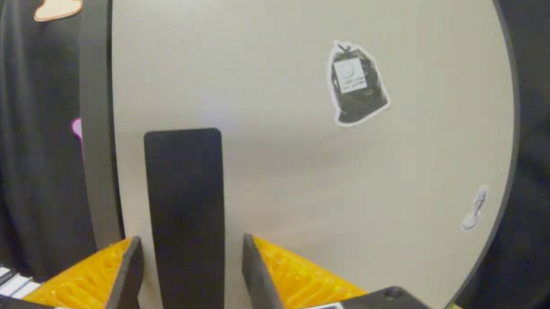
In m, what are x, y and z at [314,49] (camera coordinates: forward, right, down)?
(0.150, 0.024, -0.064)

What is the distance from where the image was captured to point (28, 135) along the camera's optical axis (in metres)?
0.559

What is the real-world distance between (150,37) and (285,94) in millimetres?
78

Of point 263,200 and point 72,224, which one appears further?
point 72,224

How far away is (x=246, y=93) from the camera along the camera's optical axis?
14.3cm

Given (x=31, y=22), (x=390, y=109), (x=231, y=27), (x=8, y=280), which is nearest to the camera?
(x=231, y=27)

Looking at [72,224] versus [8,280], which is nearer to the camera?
[8,280]

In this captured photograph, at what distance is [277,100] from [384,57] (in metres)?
0.080

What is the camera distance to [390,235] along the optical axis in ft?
0.609

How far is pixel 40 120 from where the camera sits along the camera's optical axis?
0.567m

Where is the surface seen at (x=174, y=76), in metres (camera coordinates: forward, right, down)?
(0.133, -0.049, -0.045)

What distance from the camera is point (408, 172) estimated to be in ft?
0.591

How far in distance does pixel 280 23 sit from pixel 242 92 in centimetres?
4.9

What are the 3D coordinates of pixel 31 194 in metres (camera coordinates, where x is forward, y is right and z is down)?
(0.573, -0.629, 0.150)

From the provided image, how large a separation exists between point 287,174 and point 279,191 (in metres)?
0.011

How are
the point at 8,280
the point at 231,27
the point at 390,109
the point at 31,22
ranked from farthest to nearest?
the point at 31,22 → the point at 8,280 → the point at 390,109 → the point at 231,27

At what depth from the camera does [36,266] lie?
568 mm

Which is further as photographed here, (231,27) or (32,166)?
(32,166)

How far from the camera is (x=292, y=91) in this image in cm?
14.9

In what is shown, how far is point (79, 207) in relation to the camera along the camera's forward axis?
619mm

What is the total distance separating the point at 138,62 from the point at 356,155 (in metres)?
0.131

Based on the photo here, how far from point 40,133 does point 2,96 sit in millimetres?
180

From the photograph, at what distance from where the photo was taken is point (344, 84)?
15.6 cm
